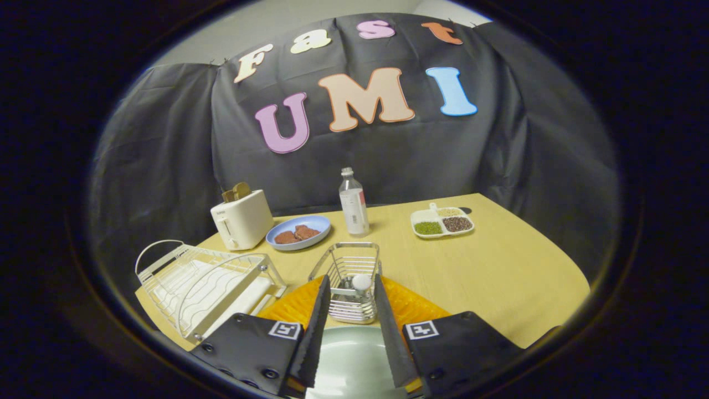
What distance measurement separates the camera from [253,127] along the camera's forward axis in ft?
2.481

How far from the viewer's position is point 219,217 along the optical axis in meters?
0.430

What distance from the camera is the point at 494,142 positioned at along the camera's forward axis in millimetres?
568

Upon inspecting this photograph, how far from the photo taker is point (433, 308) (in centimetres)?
8.4

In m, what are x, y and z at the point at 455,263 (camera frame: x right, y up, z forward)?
(0.183, -0.122, 0.291)

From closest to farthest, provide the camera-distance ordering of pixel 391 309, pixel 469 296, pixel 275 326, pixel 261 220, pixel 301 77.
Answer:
pixel 275 326 < pixel 391 309 < pixel 469 296 < pixel 261 220 < pixel 301 77

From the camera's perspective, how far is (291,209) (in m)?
0.870

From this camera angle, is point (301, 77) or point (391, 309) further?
point (301, 77)

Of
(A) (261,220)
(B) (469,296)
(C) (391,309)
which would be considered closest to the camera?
(C) (391,309)

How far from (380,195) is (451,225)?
0.396 metres

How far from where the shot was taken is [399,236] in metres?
0.428

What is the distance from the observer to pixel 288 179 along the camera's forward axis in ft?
2.681

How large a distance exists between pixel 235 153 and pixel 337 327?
1075 millimetres

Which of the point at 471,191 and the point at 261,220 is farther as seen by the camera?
the point at 471,191

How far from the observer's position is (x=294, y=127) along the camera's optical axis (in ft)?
2.387

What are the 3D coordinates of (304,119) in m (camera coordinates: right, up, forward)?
(-0.242, 0.449, 0.707)

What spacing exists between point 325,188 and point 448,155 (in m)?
0.552

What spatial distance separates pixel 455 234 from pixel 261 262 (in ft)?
1.309

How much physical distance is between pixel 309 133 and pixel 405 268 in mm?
715

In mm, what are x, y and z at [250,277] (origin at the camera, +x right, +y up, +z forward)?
(-163, -124, 220)

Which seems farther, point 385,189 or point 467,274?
point 385,189

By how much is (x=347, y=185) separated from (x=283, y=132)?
1.851ft

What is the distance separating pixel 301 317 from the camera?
81 millimetres
